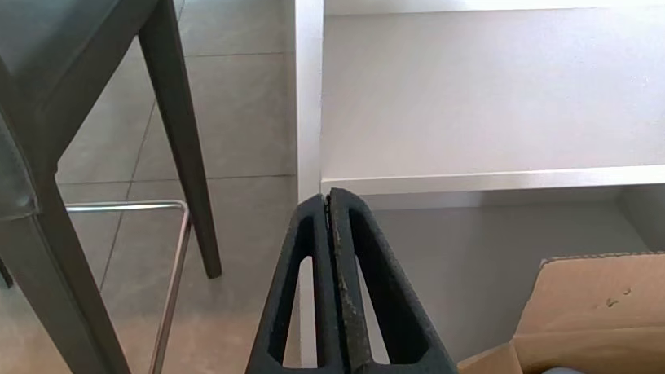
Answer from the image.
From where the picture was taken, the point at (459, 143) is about 19.0 in away.
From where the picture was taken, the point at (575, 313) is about 23.1 in away.
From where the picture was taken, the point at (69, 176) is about 46.6 in away.
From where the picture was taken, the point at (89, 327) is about 15.0 in away.
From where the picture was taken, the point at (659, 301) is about 22.9 in away.
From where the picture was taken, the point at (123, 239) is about 40.5 in away.
